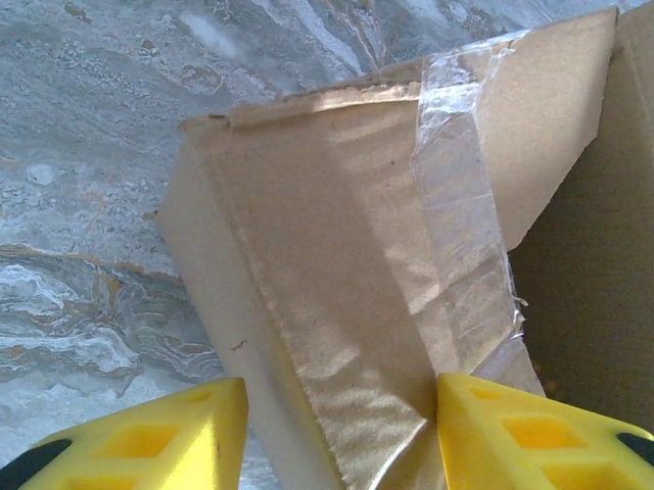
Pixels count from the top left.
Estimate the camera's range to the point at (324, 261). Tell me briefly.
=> Roughly 7.7 centimeters from the viewpoint.
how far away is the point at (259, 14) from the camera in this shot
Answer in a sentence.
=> I'd estimate 23.4 centimeters.
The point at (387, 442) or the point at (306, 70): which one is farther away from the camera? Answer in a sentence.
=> I'd go with the point at (306, 70).
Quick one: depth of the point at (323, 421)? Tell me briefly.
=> Looks like 7.4 centimeters.
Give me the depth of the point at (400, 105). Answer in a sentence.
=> The camera is 8.5 centimeters from the point at (400, 105).
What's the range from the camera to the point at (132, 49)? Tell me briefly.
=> About 20.7 centimeters from the camera.
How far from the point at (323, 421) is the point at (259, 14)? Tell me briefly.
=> Just about 23.7 centimeters.
